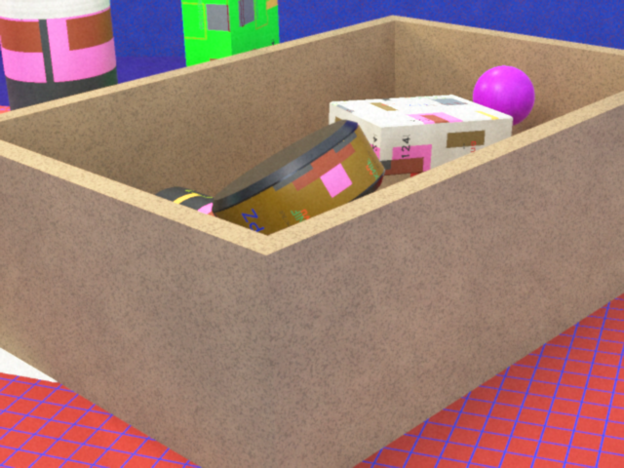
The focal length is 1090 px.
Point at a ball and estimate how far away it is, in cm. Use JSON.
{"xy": [505, 93], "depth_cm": 69.2}
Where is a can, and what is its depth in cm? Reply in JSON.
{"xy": [302, 180], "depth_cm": 50.2}
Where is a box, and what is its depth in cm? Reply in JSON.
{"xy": [423, 129], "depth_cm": 59.9}
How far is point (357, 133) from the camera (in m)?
0.525
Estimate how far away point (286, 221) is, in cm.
50.6
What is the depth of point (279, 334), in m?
0.434
